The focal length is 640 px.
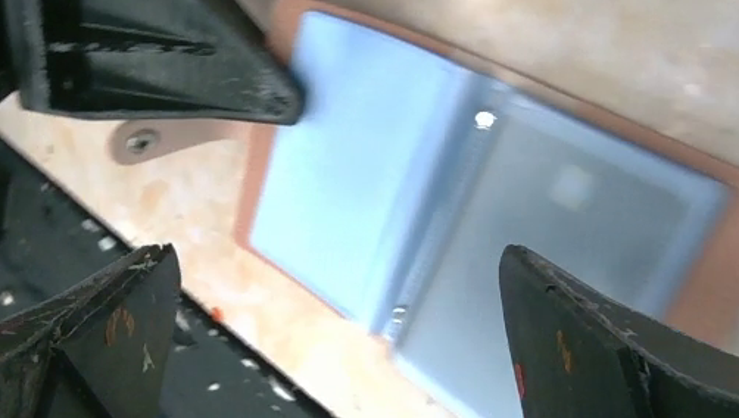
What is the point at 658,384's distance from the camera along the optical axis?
78 mm

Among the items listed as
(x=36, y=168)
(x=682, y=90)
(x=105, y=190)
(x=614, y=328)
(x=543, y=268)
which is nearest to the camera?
(x=614, y=328)

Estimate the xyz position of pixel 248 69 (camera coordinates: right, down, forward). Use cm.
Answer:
(-3.8, -4.4, 19.7)

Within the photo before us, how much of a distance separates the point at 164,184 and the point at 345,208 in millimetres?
114

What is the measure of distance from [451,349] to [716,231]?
3.20 inches

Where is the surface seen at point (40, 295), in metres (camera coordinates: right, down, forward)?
(-0.184, 0.048, 0.353)

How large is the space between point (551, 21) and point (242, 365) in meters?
0.183

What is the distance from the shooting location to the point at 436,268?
202 mm

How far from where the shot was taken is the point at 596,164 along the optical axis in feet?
0.555

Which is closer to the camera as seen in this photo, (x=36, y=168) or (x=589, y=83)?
(x=589, y=83)

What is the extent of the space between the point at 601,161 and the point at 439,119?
0.048 m

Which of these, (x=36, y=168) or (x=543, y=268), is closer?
(x=543, y=268)

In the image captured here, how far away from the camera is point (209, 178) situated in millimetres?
272

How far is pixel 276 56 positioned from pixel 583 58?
0.319 feet

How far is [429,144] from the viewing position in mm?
194

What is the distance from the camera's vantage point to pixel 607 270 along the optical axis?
17.2 cm

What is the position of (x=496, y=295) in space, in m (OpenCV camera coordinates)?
(0.037, 0.025, 0.190)

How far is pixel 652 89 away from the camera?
169mm

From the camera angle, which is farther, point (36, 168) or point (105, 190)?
point (36, 168)

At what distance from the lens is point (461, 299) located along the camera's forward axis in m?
0.197

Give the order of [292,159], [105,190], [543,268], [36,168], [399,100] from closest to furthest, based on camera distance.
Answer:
[543,268], [399,100], [292,159], [105,190], [36,168]

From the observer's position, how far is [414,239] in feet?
0.676

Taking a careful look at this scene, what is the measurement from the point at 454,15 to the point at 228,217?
12.8cm
